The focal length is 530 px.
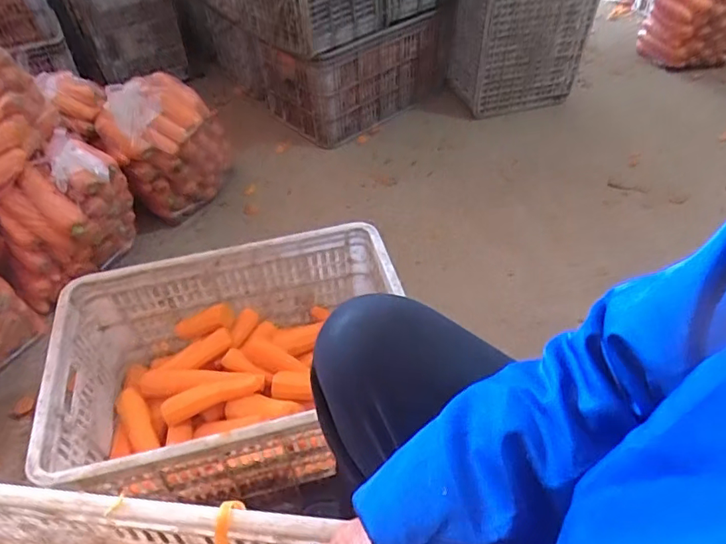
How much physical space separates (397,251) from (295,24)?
2.627 ft

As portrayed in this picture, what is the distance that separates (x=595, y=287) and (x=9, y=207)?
1.326 m

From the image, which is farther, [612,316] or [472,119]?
[472,119]

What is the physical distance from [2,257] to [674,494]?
135.0 cm

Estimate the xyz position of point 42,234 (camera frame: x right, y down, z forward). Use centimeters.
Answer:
(-68.3, -8.0, 112.7)

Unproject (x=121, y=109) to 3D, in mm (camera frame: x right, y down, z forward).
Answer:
(-567, -380, 1240)

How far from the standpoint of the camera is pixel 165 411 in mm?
888

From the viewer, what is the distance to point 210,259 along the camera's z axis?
916 mm

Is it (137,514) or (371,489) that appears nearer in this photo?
(371,489)

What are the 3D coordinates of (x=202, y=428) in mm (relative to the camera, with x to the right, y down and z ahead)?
(-267, 261, 881)

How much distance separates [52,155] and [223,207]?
43.2cm

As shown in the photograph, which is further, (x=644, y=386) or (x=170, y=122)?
(x=170, y=122)

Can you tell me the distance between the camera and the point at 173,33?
2.100 m

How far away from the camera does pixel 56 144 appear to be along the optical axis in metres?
1.162

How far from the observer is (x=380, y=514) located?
13.24 inches

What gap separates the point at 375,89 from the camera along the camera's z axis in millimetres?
1756

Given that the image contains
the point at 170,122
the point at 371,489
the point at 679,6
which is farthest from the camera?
the point at 679,6

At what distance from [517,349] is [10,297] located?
1142 millimetres

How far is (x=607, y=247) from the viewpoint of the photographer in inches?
49.53

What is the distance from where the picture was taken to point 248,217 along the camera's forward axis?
147.8 centimetres

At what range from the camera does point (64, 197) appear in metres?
1.117

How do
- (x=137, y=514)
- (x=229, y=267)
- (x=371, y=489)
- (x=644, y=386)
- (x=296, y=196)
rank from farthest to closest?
(x=296, y=196), (x=229, y=267), (x=137, y=514), (x=371, y=489), (x=644, y=386)

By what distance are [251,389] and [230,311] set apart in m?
0.162
